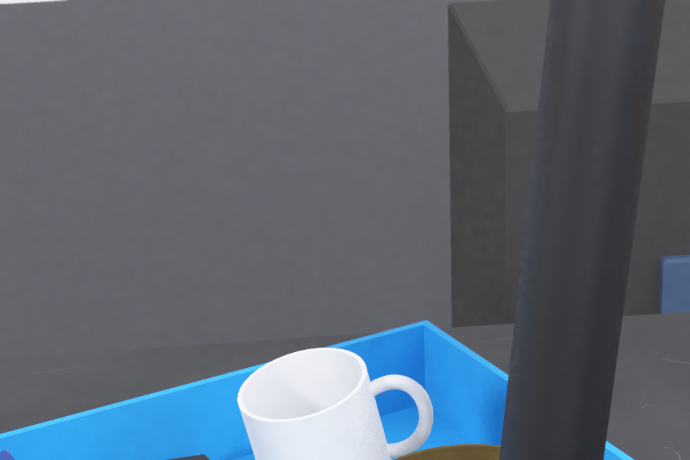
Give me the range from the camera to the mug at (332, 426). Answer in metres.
1.23

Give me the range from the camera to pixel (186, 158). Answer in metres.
4.17

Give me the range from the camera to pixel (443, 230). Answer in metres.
3.72

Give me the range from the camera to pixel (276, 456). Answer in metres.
1.24

